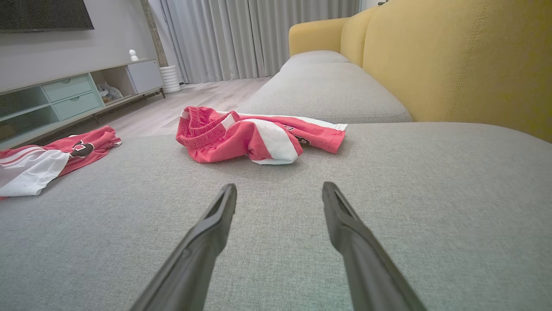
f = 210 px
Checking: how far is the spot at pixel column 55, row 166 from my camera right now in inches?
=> 13.3
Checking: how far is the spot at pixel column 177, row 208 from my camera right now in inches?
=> 9.6
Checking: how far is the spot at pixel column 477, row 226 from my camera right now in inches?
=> 7.3
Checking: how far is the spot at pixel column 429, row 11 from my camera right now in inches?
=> 22.5
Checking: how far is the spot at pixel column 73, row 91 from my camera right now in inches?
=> 68.5
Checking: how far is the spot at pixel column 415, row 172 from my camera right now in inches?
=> 10.0
